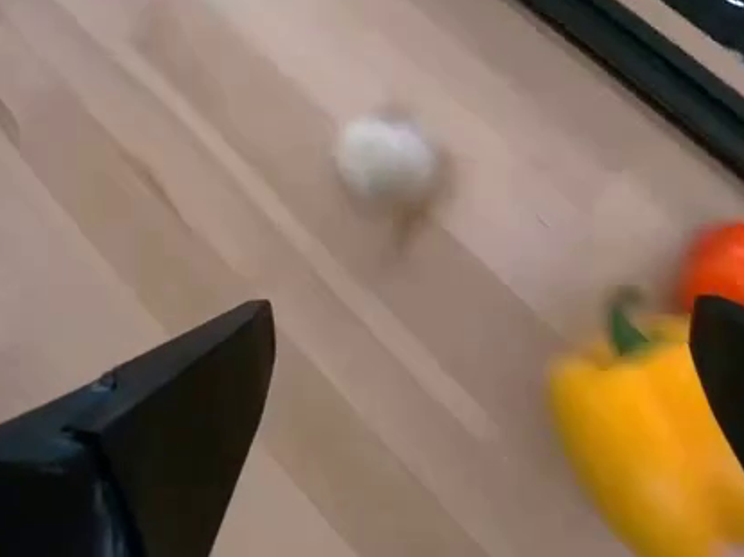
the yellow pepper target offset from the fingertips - right: 6.4 cm / down: 7.4 cm / forward: 4.7 cm
